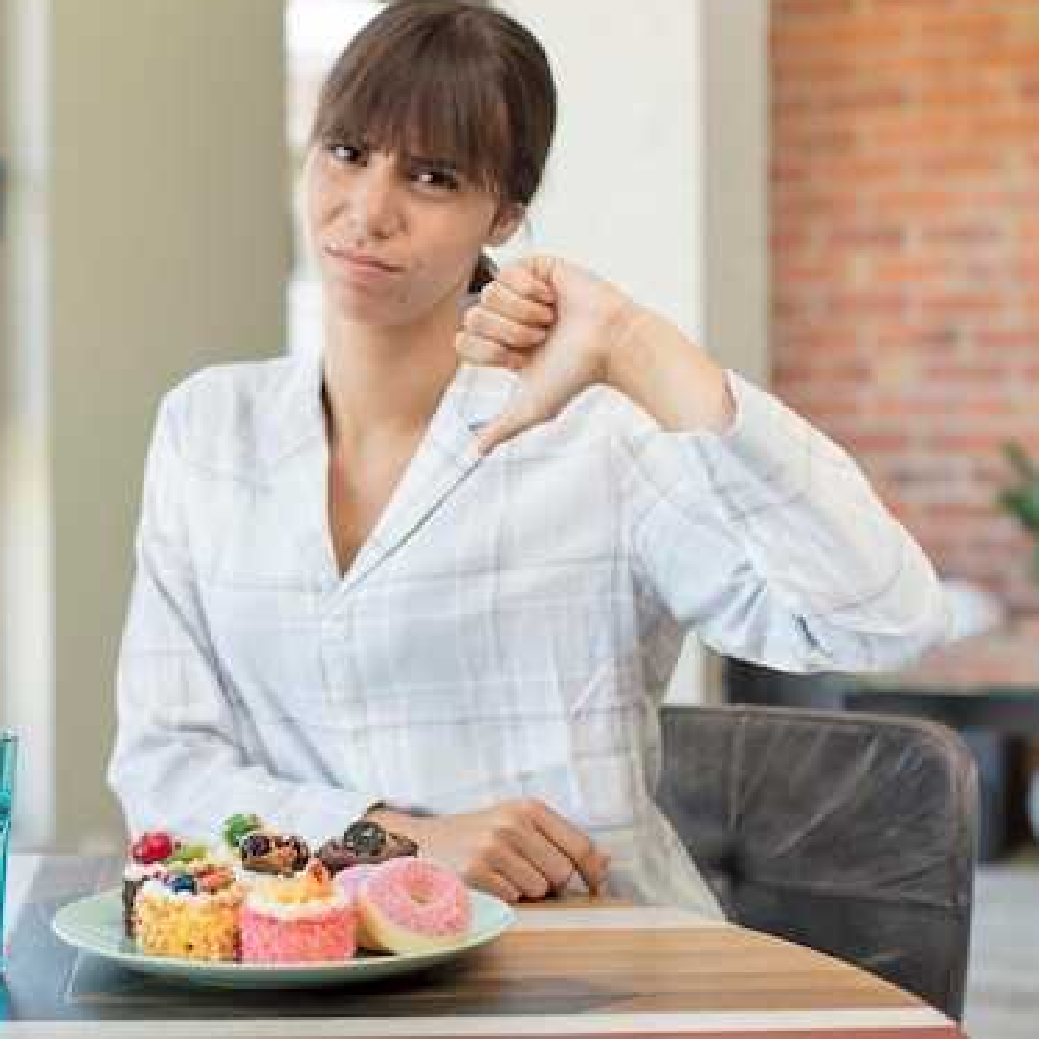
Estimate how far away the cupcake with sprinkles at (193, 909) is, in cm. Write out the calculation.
Opposite edges: (131, 913), (238, 913)
Physical size ≈ 5.7 cm
Apparent size = 238 − 131 = 107 px
Focal length ≈ 2340 px
Depth = focal length × physical size ÷ apparent size = 2340 × 5.7 ÷ 107 = 124.7 cm
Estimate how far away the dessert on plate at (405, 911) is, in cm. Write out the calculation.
Opposite edges: (352, 900), (471, 900)
Physical size ≈ 6.4 cm
Apparent size = 471 − 352 = 119 px
Depth = focal length × physical size ÷ apparent size = 2340 × 6.4 ÷ 119 = 125.8 cm
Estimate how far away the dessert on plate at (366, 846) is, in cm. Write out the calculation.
Opposite edges: (317, 859), (409, 838)
Physical size ≈ 5.5 cm
Apparent size = √((409 − 317)² + (859 − 838)²) = 94 px
Depth = focal length × physical size ÷ apparent size = 2340 × 5.5 ÷ 94 = 136.9 cm
